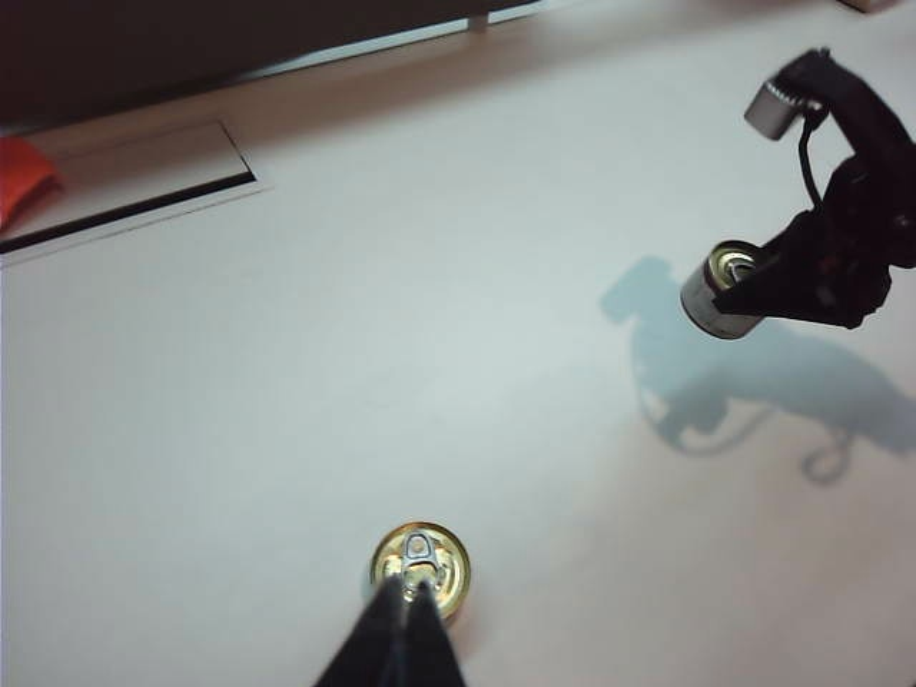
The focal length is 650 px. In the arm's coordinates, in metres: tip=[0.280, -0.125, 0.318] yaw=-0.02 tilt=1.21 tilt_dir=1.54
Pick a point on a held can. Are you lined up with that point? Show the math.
Held can: at (719, 289)
Going straight down, the gripper lands: below the picture
Error right in the picture ≈ 0.166 m
Error up in the picture ≈ 0.254 m
Picture right, in the arm's axes = (cos(yaw), sin(yaw)) = (cos(-0.02), sin(-0.02)) = (1.000, -0.020)
Picture up, in the arm's axes = (-sin(yaw), cos(yaw)) = (0.020, 1.000)
Move = error right × picture right + error up × picture up = 0.166 × (1.000, -0.020) + 0.254 × (0.020, 1.000) = (0.171, 0.251) m
Target = tip + move = (0.280, -0.125) + (0.171, 0.251) = (0.451, 0.126) m
Distance to move = √(0.171² + 0.251²) = 0.304 m
Lined up (within 0.02 m)? 0.304 ≥ 0.02, so no
